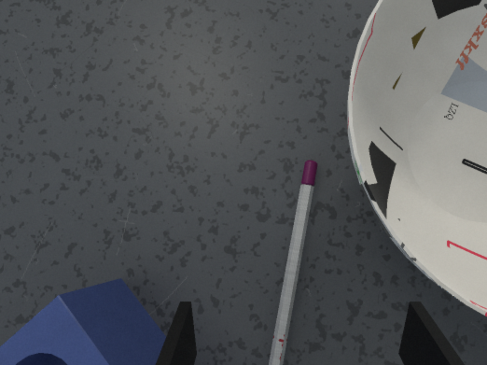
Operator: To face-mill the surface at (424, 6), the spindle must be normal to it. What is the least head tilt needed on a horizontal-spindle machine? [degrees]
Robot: 31
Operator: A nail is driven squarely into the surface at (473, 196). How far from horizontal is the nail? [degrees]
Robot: 90
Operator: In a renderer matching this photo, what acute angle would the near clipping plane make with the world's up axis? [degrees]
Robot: 77
